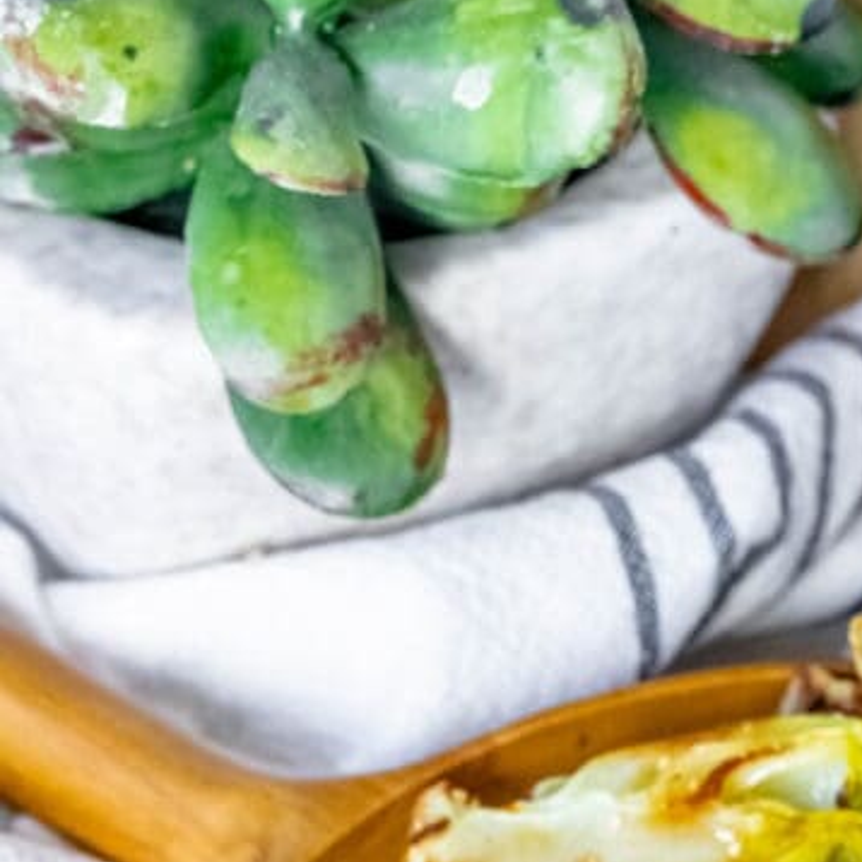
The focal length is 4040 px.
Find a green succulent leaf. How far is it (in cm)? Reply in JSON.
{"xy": [499, 73], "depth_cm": 65.0}
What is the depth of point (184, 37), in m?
0.651
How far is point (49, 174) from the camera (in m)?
0.691
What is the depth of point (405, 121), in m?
0.664
